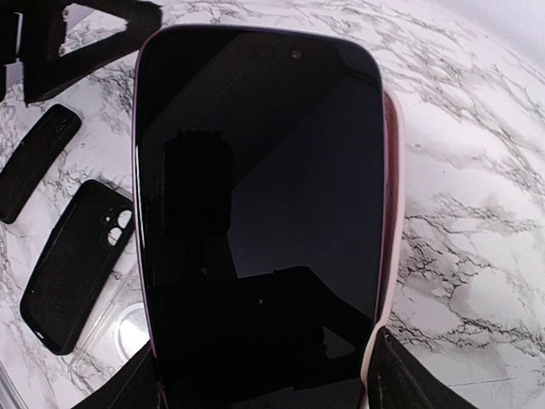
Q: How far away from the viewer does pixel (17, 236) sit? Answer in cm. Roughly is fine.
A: 23
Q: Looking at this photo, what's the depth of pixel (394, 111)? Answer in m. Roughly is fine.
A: 0.08
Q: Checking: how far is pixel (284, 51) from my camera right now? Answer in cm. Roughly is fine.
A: 7
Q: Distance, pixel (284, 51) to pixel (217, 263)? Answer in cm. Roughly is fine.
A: 6
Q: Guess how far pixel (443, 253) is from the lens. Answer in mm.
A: 196
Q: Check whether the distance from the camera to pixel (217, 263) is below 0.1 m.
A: yep
